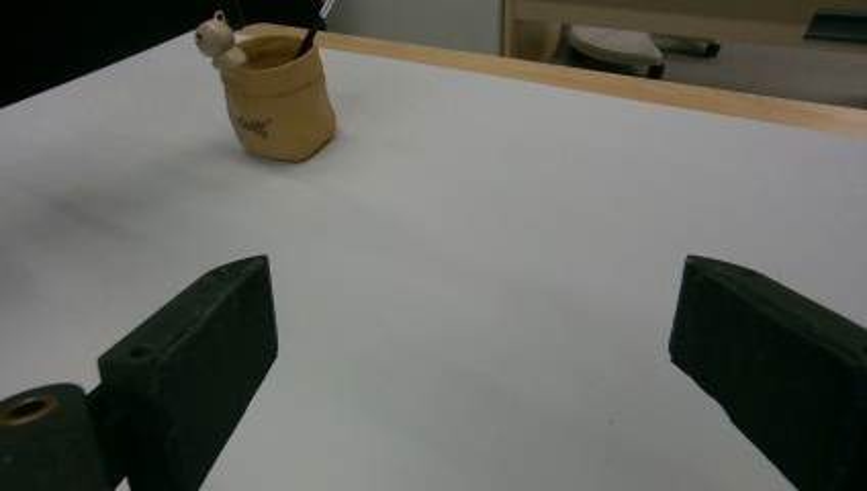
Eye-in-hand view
To fit around the tan cup, the fingers should spread 74 millimeters.
From where the picture was taken, the pen is about 337 millimeters away.
Relative to the camera, the tan cup sits at a depth of 330 millimeters.
